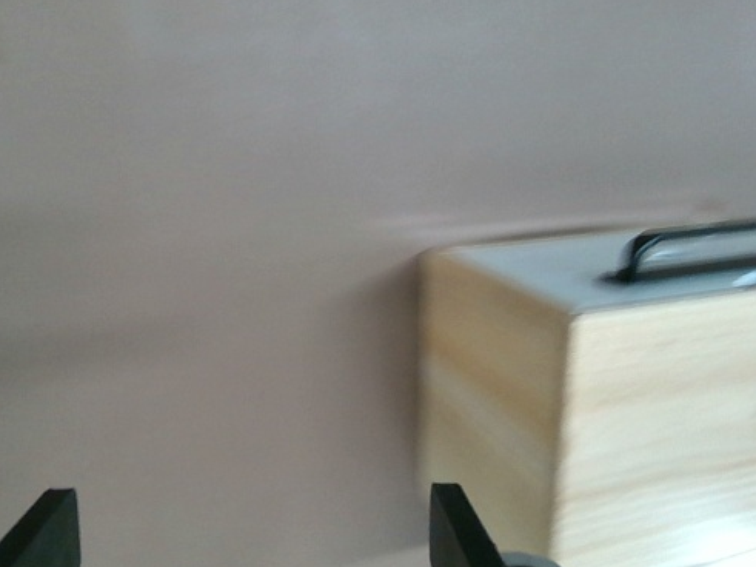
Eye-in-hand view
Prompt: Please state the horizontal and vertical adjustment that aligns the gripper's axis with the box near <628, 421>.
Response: right: 228 mm, then down: 54 mm

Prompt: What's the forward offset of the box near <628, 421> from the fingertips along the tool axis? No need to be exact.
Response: roughly 218 mm

